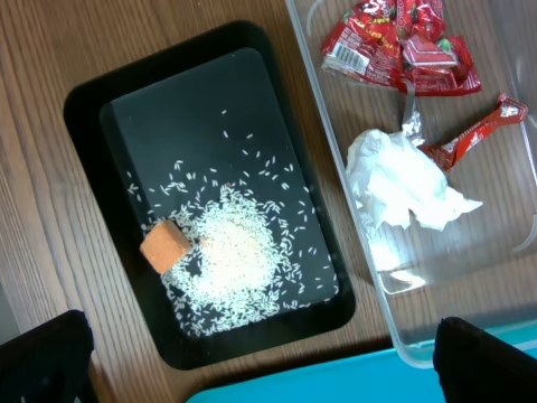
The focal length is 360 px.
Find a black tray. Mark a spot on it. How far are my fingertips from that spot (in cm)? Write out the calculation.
Where the fingertips would meet: at (260, 331), depth ≈ 9.5 cm
Black tray: at (88, 106), depth ≈ 32.7 cm
Forward = object depth − fingertip depth = 32.7 − 9.5 = 23.2 cm
Right of the fingertips ≈ -15.8 cm
Down from the fingertips ≈ -12.0 cm
Straight-line distance = √(forward² + right² + down²) = √(23.2² + (-15.8)² + (-12.0)²) = 30.5 cm
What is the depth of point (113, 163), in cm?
34.6
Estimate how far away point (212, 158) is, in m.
0.338
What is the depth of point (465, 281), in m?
0.338
